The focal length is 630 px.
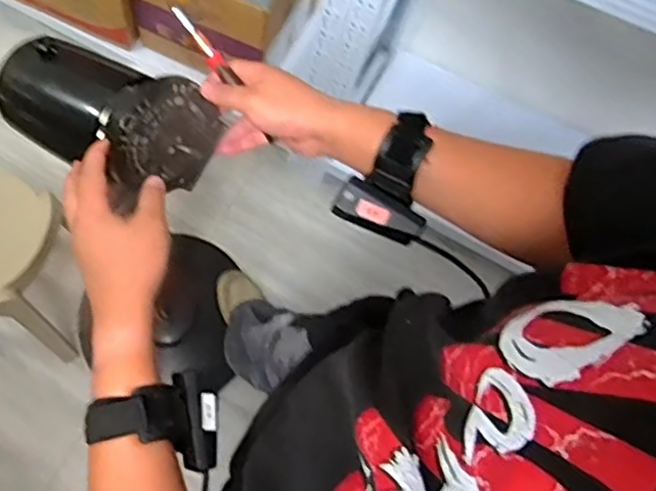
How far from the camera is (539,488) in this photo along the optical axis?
270 millimetres

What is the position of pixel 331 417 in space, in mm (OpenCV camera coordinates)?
(-1, 108, 423)

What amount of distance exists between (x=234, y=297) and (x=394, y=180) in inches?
38.88

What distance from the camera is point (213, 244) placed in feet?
5.05

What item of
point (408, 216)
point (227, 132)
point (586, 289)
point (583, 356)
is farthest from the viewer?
point (227, 132)

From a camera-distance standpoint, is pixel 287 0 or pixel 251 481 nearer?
pixel 251 481

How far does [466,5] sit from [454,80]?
240 mm

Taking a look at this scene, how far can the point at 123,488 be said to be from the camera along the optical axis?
0.39m

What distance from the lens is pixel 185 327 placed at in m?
1.44

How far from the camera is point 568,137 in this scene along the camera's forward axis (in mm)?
1678

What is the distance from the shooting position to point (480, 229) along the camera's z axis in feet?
1.69

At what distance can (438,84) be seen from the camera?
1.69 meters

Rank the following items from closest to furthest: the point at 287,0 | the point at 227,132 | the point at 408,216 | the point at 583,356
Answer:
the point at 583,356, the point at 408,216, the point at 227,132, the point at 287,0

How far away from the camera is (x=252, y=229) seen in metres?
1.59

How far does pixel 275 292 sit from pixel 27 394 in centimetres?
62.5

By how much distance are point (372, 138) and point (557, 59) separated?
3.822ft

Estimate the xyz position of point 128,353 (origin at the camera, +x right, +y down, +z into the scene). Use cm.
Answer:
(-13.7, 7.4, 42.2)

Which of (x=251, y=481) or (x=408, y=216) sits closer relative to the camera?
(x=251, y=481)

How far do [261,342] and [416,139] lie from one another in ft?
1.96

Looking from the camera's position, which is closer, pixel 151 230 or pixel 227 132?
pixel 151 230

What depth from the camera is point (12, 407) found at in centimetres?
137.1

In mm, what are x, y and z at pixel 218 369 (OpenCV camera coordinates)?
(-257, 283, 1465)

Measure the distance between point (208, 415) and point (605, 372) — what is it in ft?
0.90
